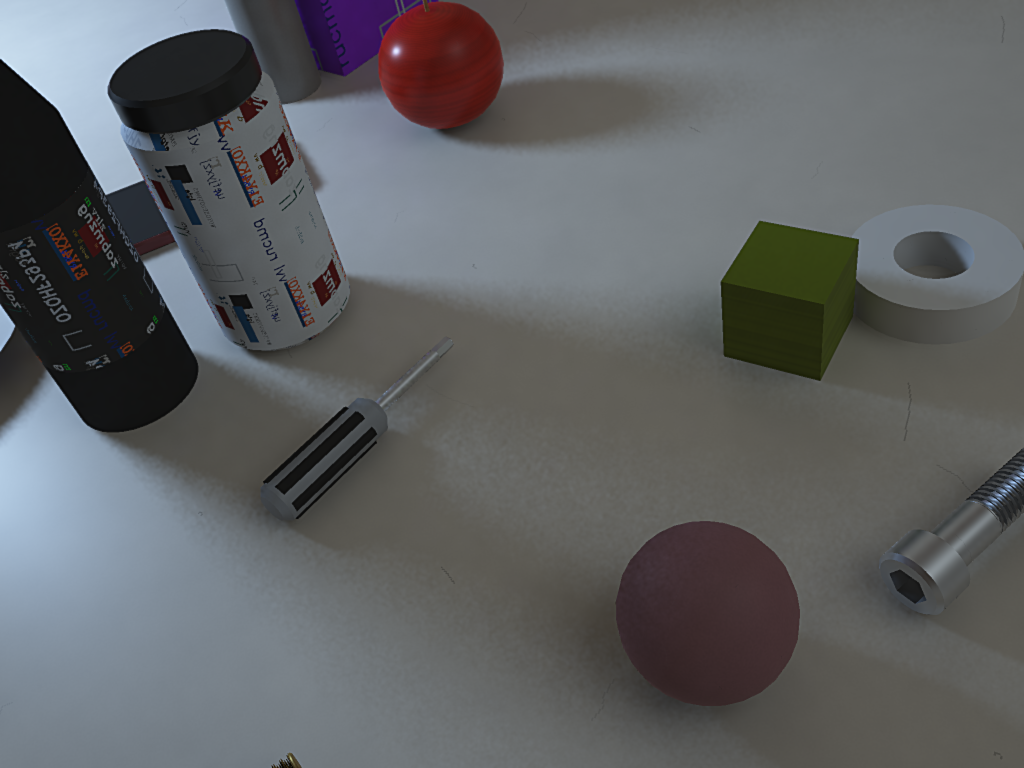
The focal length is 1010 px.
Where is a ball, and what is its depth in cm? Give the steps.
Pixel: (707, 613)
Opposite edges: (708, 521), (708, 705)
Size in the image = 705 - 521 = 184 px
Actual size ≈ 5.4 cm
Depth = focal length * actual size / size in the image = 1010 * 5.4 / 184 = 29.6 cm
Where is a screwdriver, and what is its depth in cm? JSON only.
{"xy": [337, 446], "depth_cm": 41.3}
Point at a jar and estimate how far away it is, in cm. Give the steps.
Pixel: (231, 186)
Opposite edges: (163, 40), (312, 338)
Size in the image = sqrt((312 - 163)^2 + (338 - 40)^2) = 333 px
Actual size ≈ 14.5 cm
Depth = focal length * actual size / size in the image = 1010 * 14.5 / 333 = 44.0 cm
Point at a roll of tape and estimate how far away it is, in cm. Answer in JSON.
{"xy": [936, 300], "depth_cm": 40.7}
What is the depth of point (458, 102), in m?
0.573
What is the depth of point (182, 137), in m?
0.404
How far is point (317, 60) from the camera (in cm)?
68.8
